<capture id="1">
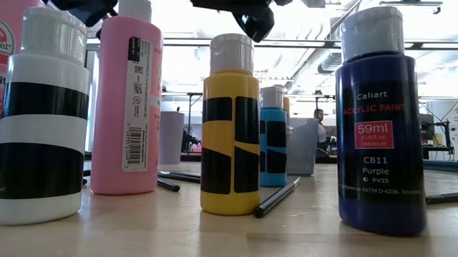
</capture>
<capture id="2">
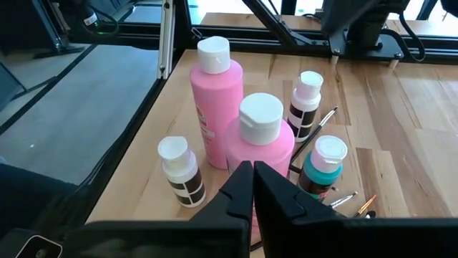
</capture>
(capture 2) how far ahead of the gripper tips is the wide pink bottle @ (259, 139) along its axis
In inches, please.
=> 1.6
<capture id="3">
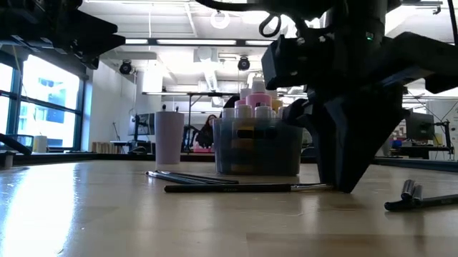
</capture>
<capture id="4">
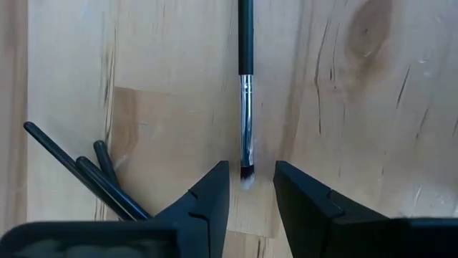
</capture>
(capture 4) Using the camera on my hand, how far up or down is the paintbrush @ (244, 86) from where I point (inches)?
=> up 1.5
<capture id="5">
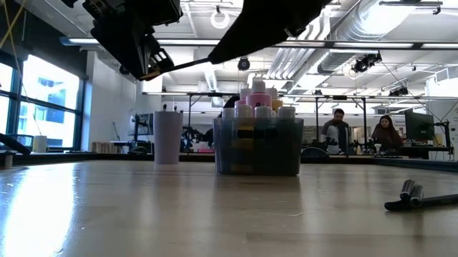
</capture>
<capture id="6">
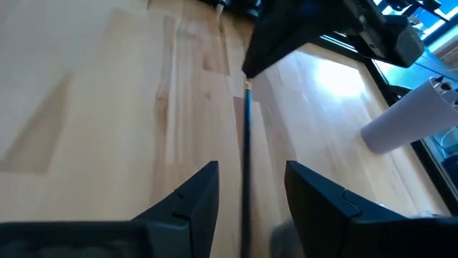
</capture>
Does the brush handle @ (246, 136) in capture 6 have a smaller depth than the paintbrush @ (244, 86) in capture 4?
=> Nope.
